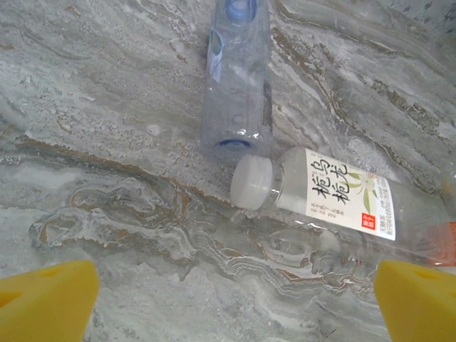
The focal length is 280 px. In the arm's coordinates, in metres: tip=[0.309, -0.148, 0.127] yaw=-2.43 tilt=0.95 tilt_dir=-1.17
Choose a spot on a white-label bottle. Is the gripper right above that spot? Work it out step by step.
White-label bottle: at (335, 193)
Where the gripper would land: (170, 288)
Offset right in the image ≈ 0.104 m
Offset up in the image ≈ 0.064 m
Image right, in the arm's axes = (cos(yaw), sin(yaw)) = (cos(-2.43), sin(-2.43)) = (-0.757, -0.653)
Image up, in the arm's axes = (-sin(yaw), cos(yaw)) = (0.653, -0.757)
Move = offset right × image right + offset up × image up = 0.104 × (-0.757, -0.653) + 0.064 × (0.653, -0.757) = (-0.037, -0.116) m
Goal = tip + move = (0.309, -0.148) + (-0.037, -0.116) = (0.272, -0.264) m
Distance to move = √((-0.037)² + (-0.116)²) = 0.122 m
Lined up (within 0.02 m)? 0.122 ≥ 0.02, so no
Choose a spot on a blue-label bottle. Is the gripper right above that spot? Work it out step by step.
Blue-label bottle: at (239, 79)
Where the gripper would land: (170, 288)
Offset right in the image ≈ 0.028 m
Offset up in the image ≈ 0.145 m
Image right, in the arm's axes = (cos(yaw), sin(yaw)) = (cos(-2.43), sin(-2.43)) = (-0.757, -0.653)
Image up, in the arm's axes = (-sin(yaw), cos(yaw)) = (0.653, -0.757)
Move = offset right × image right + offset up × image up = 0.028 × (-0.757, -0.653) + 0.145 × (0.653, -0.757) = (0.073, -0.128) m
Goal = tip + move = (0.309, -0.148) + (0.073, -0.128) = (0.382, -0.276) m
Distance to move = √(0.073² + (-0.128)²) = 0.147 m
Lined up (within 0.02 m)? 0.147 ≥ 0.02, so no
